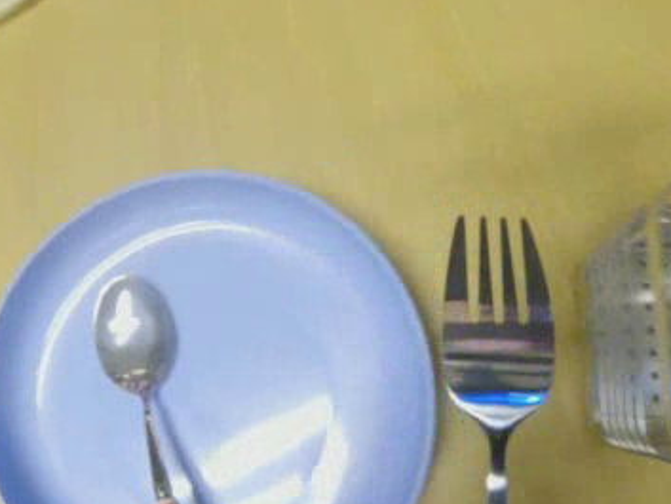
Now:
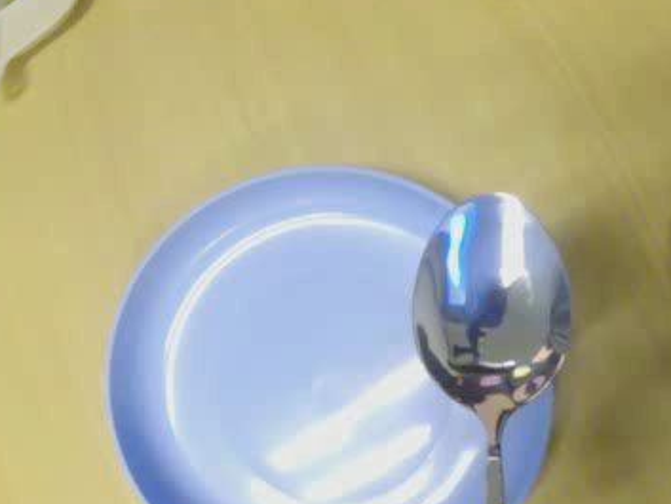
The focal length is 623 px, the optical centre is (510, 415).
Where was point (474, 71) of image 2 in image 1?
[399, 91]
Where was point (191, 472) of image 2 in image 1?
[51, 475]
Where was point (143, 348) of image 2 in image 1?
[21, 341]
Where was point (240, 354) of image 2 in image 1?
[116, 357]
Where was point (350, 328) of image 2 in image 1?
[228, 339]
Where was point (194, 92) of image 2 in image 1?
[125, 85]
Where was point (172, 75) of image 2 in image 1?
[108, 65]
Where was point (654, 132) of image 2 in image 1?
[571, 168]
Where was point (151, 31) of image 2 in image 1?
[101, 20]
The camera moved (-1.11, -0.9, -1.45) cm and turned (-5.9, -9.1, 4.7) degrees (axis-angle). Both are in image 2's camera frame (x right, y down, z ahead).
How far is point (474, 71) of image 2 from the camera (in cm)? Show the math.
Same point in image 1: (399, 91)
Lens distortion: too large to triangulate
Depth ≈ 26.0 cm
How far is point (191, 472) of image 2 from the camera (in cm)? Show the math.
Same point in image 1: (51, 475)
Lens distortion: too large to triangulate
Depth ≈ 26.8 cm
